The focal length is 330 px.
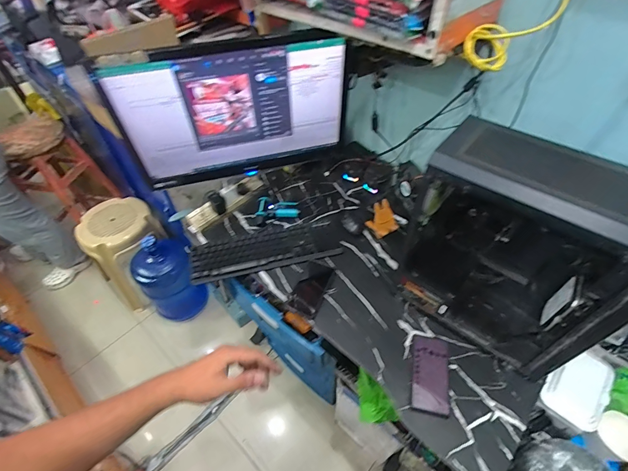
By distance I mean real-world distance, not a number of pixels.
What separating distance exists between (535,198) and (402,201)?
60.0 centimetres

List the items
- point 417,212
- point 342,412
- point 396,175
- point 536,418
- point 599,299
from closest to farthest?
point 599,299
point 417,212
point 536,418
point 396,175
point 342,412

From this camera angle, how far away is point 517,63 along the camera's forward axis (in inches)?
27.70

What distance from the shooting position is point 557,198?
0.49 m

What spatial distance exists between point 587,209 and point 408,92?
0.61 metres

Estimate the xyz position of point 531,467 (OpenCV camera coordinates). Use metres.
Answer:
(0.414, 0.441, 0.634)

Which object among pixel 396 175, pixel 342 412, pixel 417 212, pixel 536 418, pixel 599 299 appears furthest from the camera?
pixel 342 412

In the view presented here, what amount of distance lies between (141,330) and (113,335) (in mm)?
131

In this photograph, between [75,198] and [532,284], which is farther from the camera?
[75,198]

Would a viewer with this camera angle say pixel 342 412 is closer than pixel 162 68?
No

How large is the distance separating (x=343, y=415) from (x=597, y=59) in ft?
4.44

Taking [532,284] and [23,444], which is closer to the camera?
[23,444]

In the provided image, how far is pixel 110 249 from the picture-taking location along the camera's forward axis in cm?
148.2

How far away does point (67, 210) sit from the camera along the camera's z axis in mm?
1950

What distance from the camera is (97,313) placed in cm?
178.3

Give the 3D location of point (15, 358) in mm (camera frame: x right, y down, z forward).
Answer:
(-1115, 460, 1247)

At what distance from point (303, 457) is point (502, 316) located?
1010 millimetres

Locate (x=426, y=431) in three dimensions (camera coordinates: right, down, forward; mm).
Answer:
(228, 398, 675)

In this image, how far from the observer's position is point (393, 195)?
3.664 feet

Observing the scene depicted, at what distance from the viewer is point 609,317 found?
1.704ft

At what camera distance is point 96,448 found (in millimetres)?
406

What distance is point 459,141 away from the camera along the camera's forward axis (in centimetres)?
57.5

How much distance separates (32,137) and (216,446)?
1619 mm
